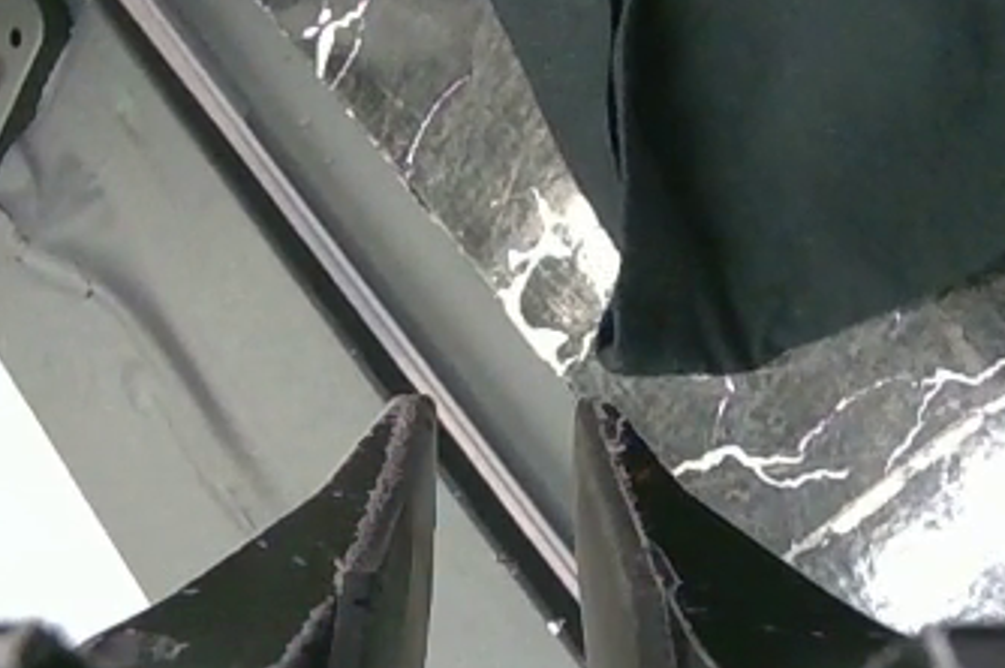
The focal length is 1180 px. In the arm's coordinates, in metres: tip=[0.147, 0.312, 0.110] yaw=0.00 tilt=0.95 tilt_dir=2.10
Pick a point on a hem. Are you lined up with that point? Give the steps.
Hem: pixel (865, 251)
Going straight down, the gripper lands at: (790, 338)
Gap right in the image ~ 0.015 m
Gap up in the image ~ 0.017 m
Image right, in the arm's axes = (cos(yaw), sin(yaw)) = (cos(0.00), sin(0.00)) = (1.000, 0.000)
Image up, in the arm's axes = (-sin(yaw), cos(yaw)) = (0.000, 1.000)
Move = gap right * image right + gap up * image up = 0.015 * (1.000, 0.000) + 0.017 * (0.000, 1.000) = (0.015, 0.017) m
Target = tip + move = (0.147, 0.312) + (0.015, 0.017) = (0.162, 0.329) m
Distance to move = sqrt(0.015**2 + 0.017**2) = 0.023 m
Lined up (within 0.02 m)? 0.023 >= 0.02, so no
